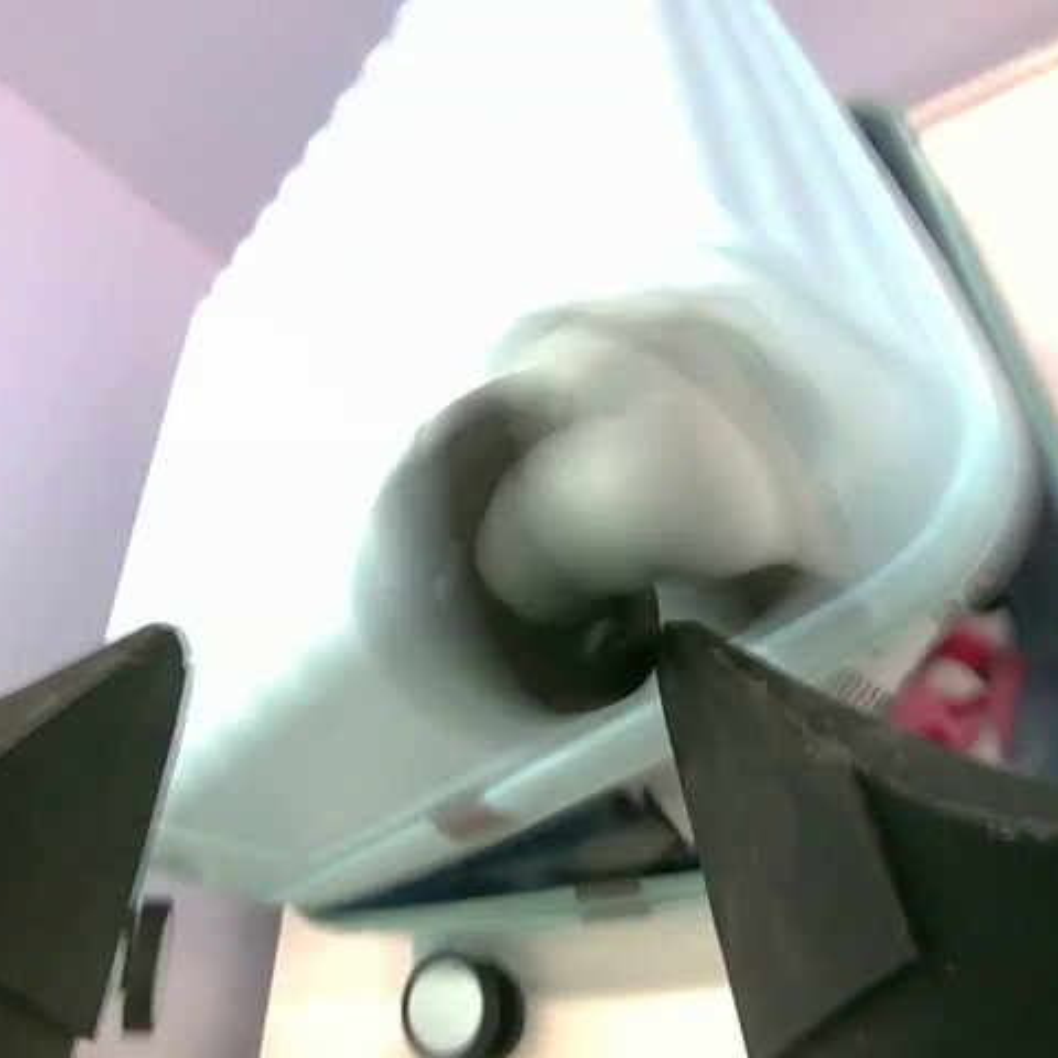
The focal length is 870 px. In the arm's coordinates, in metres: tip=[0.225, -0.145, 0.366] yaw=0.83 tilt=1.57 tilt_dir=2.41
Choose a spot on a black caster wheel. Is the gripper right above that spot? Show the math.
Black caster wheel: pixel (461, 1008)
Going straight down, the gripper lands at: (903, 957)
Offset right in the picture ≈ -0.228 m
Offset up in the picture ≈ 0.004 m
Picture right, in the arm's axes = (cos(yaw), sin(yaw)) = (cos(0.83), sin(0.83)) = (0.675, 0.738)
Picture up, in the arm's axes = (-sin(yaw), cos(yaw)) = (-0.738, 0.675)
Move = offset right × picture right + offset up × picture up = -0.228 × (0.675, 0.738) + 0.004 × (-0.738, 0.675) = (-0.157, -0.166) m
Target = tip + move = (0.225, -0.145) + (-0.157, -0.166) = (0.068, -0.311) m
Length of the move = √((-0.157)² + (-0.166)²) = 0.228 m
Lined up (within 0.02 m)? 0.228 ≥ 0.02, so no
